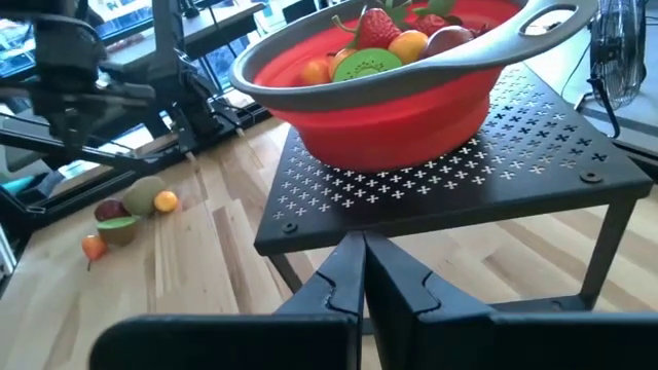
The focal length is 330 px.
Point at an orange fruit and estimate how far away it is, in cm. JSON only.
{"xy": [407, 45], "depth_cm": 22.2}
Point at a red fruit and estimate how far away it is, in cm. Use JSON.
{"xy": [430, 22], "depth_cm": 24.6}
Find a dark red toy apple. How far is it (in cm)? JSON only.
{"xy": [110, 210], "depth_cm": 50.7}
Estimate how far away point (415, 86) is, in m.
0.15
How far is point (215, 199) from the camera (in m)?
0.51
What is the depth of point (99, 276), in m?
0.45
